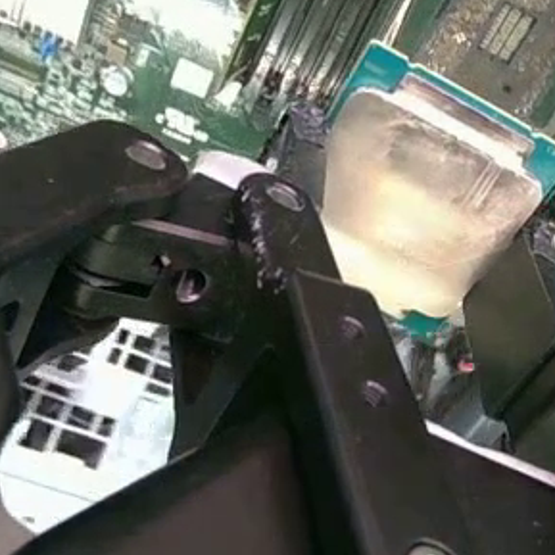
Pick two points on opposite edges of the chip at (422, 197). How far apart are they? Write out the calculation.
True span ≈ 4.1 cm
Edge pixels: (325, 141), (504, 246)
Span in the image = √((504 − 325)² + (246 − 141)²) = 208 px
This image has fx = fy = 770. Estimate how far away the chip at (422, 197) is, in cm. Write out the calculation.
Distance from the camera = focal length × true span / span in the image = 770 × 4.1 / 208 = 15.2 cm
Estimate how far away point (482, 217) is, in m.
0.147
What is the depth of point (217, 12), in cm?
27.1
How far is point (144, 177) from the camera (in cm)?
10.0
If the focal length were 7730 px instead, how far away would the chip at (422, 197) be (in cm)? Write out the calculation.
Distance from the camera = focal length × true span / span in the image = 7730 × 4.1 / 208 = 152.4 cm
